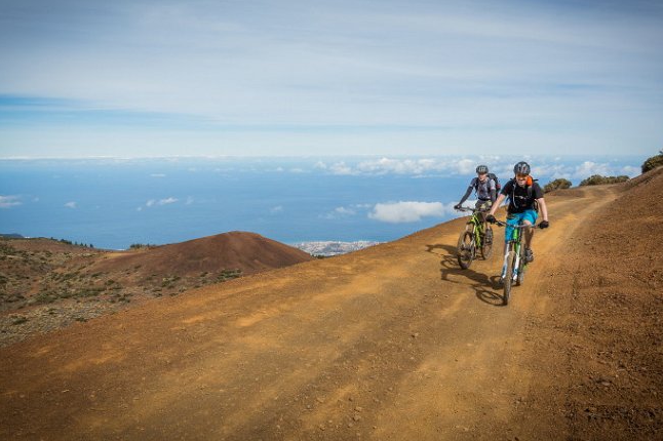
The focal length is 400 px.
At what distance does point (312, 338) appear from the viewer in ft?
27.6

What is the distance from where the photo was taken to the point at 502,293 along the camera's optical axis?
1094cm

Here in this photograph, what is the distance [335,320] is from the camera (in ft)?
30.7

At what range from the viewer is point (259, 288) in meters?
11.7

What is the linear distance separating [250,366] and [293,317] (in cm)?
228

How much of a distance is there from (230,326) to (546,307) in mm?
7611

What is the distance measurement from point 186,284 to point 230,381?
34.9 m

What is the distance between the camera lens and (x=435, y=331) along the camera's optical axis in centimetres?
867

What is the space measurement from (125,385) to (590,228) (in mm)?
21109

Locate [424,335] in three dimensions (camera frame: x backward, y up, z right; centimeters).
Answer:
(-849, -246, 199)

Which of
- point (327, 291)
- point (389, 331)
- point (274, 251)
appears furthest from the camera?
point (274, 251)

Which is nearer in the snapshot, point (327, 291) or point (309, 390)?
point (309, 390)

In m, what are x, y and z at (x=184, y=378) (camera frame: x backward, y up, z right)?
(-6.94, -2.72, -2.52)

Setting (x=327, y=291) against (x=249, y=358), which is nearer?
(x=249, y=358)

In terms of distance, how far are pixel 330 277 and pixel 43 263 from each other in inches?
2020

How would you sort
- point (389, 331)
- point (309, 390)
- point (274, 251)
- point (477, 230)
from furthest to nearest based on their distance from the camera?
point (274, 251) → point (477, 230) → point (389, 331) → point (309, 390)

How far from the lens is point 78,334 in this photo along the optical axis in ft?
29.5

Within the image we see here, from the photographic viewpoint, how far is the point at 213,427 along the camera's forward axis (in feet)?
18.7

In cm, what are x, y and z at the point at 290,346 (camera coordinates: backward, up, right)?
(-813, -255, -81)

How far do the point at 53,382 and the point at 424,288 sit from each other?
880 cm

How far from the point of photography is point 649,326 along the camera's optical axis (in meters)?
7.66

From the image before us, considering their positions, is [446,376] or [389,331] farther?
[389,331]

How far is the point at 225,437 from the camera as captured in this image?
5.48 m
